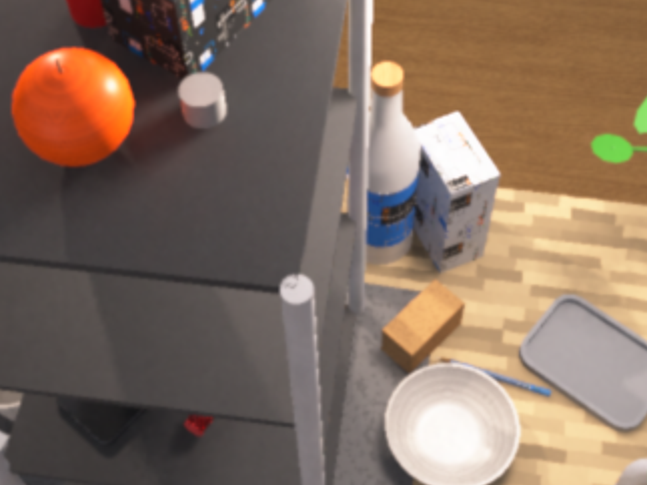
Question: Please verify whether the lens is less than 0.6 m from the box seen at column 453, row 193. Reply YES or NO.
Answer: NO.

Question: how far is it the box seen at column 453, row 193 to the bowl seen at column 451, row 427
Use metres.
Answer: 0.250 m.

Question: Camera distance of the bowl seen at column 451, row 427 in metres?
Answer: 1.144 m.

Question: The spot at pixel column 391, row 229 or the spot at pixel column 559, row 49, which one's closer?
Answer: The spot at pixel column 391, row 229.

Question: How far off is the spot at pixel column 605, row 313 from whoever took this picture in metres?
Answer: 1.200 m.

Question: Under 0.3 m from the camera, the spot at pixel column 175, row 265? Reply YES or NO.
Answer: NO.

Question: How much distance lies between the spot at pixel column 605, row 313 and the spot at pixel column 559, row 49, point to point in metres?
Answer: 1.459 m.

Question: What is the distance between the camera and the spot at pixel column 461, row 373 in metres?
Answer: 1.152 m.

